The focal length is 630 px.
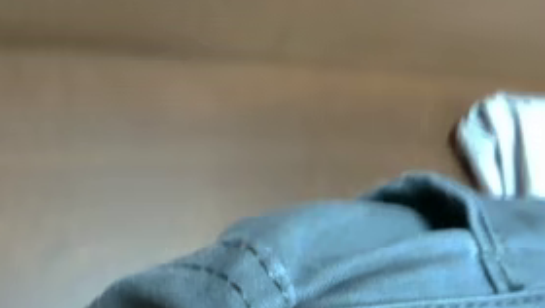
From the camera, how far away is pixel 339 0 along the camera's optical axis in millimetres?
750

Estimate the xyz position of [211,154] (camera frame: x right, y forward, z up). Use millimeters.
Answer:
(-72, 735, 0)

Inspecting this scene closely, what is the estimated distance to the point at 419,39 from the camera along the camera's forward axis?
865 millimetres

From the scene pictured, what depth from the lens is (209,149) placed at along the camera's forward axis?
73.7cm

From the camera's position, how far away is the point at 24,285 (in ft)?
1.933

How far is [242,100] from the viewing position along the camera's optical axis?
79.2cm

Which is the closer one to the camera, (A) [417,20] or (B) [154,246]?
(B) [154,246]

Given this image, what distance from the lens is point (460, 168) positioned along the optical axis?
0.863m

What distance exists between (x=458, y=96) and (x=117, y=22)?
50.6 centimetres

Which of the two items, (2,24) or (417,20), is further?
(417,20)

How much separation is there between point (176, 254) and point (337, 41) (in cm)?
35.4

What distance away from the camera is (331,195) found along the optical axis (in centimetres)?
76.8

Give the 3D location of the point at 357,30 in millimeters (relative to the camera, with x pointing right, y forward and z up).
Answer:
(108, 813, 160)

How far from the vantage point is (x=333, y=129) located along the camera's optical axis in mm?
821

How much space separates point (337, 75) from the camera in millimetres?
873

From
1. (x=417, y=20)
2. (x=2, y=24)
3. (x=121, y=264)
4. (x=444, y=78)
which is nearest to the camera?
(x=121, y=264)

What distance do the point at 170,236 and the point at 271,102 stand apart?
0.764 ft

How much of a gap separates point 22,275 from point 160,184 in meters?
0.172

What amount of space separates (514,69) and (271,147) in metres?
0.447

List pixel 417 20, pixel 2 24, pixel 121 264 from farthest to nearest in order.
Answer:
pixel 417 20 > pixel 2 24 > pixel 121 264

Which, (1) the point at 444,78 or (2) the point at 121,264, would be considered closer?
(2) the point at 121,264

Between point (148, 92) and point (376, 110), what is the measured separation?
31.1 cm

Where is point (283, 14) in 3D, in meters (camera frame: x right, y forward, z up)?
(0.012, 0.752, 0.168)
